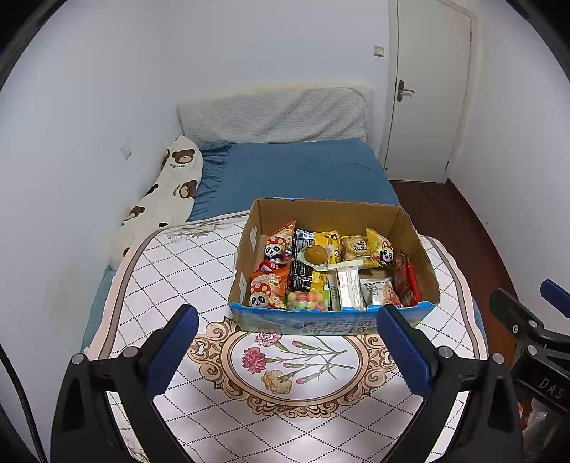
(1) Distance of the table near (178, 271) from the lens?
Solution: 431 millimetres
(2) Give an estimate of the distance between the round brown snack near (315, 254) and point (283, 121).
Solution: 1642 millimetres
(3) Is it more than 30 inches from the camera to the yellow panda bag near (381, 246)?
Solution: no
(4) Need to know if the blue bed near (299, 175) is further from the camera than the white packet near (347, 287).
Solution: yes
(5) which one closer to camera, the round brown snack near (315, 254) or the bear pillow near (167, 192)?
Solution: the round brown snack
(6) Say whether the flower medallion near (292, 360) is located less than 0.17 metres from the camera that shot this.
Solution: no
